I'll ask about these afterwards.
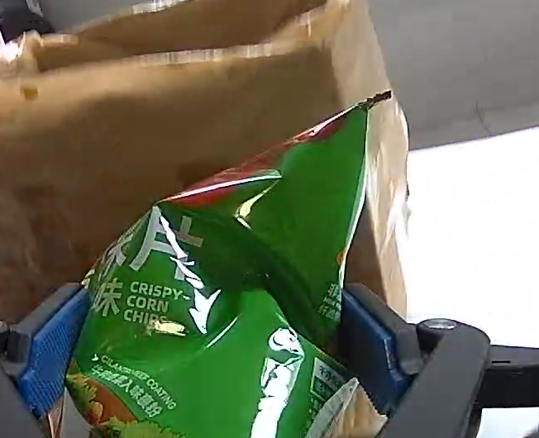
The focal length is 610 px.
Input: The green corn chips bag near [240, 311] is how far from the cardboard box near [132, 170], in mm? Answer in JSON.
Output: {"value_mm": 198}
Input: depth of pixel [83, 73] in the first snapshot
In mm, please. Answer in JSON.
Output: {"value_mm": 283}
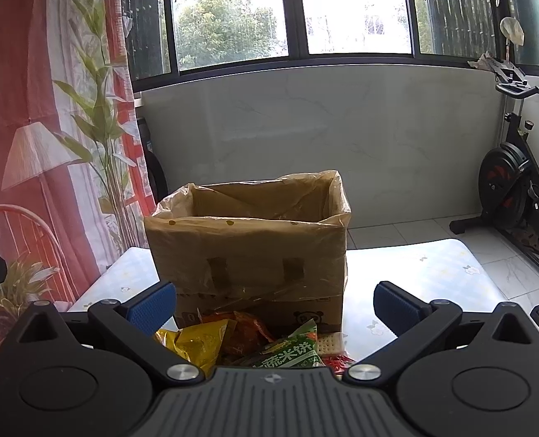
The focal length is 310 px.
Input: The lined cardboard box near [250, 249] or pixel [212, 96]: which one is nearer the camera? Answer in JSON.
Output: {"value": "lined cardboard box near [250, 249]"}
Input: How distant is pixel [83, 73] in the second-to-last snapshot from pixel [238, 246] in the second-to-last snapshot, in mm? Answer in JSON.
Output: {"value_mm": 194}
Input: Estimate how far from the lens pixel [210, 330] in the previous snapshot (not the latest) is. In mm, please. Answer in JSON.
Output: {"value_mm": 113}
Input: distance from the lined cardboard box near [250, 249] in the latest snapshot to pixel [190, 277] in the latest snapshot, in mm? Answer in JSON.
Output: {"value_mm": 120}
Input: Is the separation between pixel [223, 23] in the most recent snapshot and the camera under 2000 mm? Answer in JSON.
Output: {"value": true}
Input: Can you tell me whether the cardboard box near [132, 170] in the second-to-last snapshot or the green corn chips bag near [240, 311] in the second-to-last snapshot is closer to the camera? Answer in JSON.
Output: {"value": "green corn chips bag"}
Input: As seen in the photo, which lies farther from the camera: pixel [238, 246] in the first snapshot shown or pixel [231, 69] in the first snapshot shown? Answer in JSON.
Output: {"value": "pixel [231, 69] in the first snapshot shown"}
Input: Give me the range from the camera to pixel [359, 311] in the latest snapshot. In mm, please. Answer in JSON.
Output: {"value_mm": 531}
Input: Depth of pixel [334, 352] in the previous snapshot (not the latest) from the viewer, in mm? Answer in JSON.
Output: {"value_mm": 121}
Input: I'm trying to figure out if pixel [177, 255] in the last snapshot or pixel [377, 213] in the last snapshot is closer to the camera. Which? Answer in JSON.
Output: {"value": "pixel [177, 255] in the last snapshot"}
